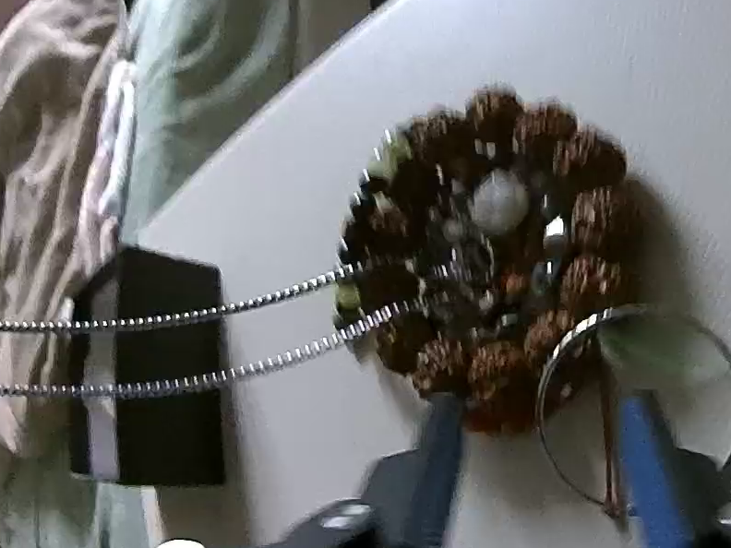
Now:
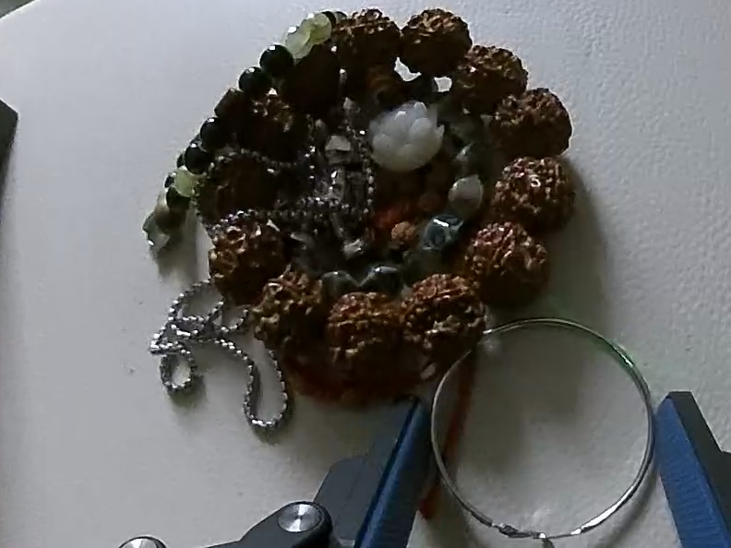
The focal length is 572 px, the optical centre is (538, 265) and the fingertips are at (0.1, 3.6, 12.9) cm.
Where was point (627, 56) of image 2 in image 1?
[668, 58]
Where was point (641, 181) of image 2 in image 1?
[703, 172]
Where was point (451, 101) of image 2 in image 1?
[524, 161]
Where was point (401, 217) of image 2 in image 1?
[513, 271]
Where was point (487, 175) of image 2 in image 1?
[567, 216]
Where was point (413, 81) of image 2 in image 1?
[494, 154]
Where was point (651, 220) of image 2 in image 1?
[720, 207]
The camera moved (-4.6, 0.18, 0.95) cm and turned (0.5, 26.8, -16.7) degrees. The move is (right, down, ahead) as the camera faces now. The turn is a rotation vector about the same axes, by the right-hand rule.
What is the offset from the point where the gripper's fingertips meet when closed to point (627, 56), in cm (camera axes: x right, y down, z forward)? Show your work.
Match in image 1: (668, 58)
Lens distortion: significant, but it mostly cancels in the depth
With the camera's turn undone = (668, 58) rotated by (-0.5, -26.8, 16.7) degrees = (453, 74)
Shift in x = 453 − 627 = -174 px
Pixels from centre = 453 − 538 = -85 px
Depth = (focal length × move right − pixels from centre × move ahead) / shift = (572 × (-4.6) − (-85) × 0.95) / (-174) = (-2631.2 − (-80.75)) / (-174) = -2550.45 / (-174) = 14.7 cm
Right of the camera ≈ 2.4 cm
Down from the camera ≈ -5.7 cm
Offset = (right, down, depth) − fingertips = (2.4, -5.7, 14.7) − (0.1, 3.6, 12.9) = (2.3, -9.3, 1.8) cm
Would the fingertips close on that exact spot? no
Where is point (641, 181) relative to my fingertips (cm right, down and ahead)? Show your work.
Match in image 1: (703, 172)
Lens distortion: small
With the camera's turn undone = (703, 172) rotated by (-0.5, -26.8, 16.7) degrees = (452, 191)
Shift in x = 452 − 641 = -189 px
Pixels from centre = 452 − 538 = -86 px
Depth = (focal length × move right − pixels from centre × move ahead) / shift = (572 × (-4.6) − (-86) × 0.95) / (-189) = (-2631.2 − (-81.7)) / (-189) = -2549.5 / (-189) = 13.5 cm
Right of the camera = (x − centre x) × depth / focal length = (641 − 538) × 13.5 / 572 = 2.4 cm
Down from the camera = (y − centre y) × depth / focal length = (181 − 265) × 13.5 / 572 = -2.0 cm
Offset = (right, down, depth) − fingertips = (2.4, -2.0, 13.5) − (0.1, 3.6, 12.9) = (2.3, -5.6, 0.6) cm
Would the fingertips close on that exact spot? no
